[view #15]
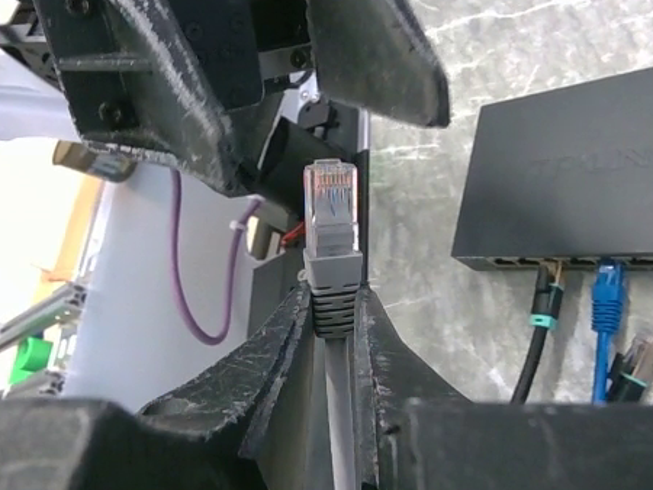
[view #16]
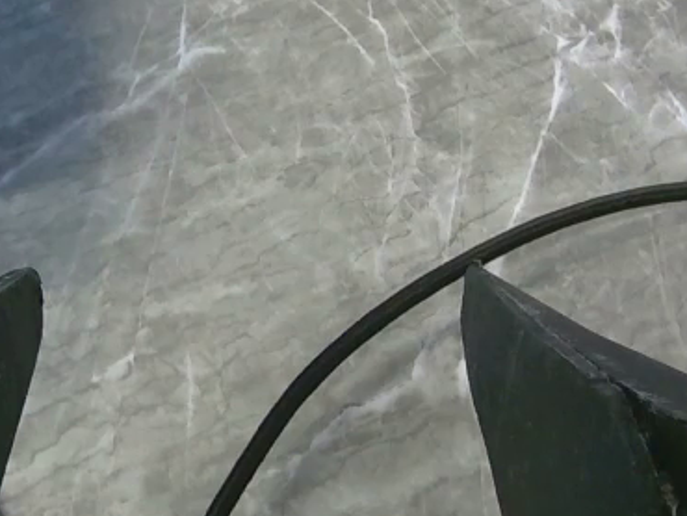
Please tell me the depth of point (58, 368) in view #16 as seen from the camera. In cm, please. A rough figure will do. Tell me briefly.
I'd estimate 26 cm.
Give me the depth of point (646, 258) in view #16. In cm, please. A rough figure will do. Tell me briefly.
Point (646, 258) in view #16 sits about 27 cm away.
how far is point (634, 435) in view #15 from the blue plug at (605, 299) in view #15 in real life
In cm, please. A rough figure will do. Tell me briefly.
About 25 cm.
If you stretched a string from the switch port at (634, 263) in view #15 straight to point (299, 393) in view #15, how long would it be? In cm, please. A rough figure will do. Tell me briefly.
I'd say 21 cm.
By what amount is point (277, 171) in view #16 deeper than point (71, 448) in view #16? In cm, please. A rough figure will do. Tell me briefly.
Looks like 6 cm.
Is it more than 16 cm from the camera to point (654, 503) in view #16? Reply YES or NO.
NO
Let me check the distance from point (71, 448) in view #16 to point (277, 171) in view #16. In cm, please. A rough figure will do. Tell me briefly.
roughly 13 cm
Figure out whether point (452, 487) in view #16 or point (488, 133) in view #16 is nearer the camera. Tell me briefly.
The closer one is point (452, 487) in view #16.
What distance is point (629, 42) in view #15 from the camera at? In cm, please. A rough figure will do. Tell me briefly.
Point (629, 42) in view #15 sits about 32 cm away.
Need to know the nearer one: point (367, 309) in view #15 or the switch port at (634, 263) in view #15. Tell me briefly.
Point (367, 309) in view #15 is the nearer one.
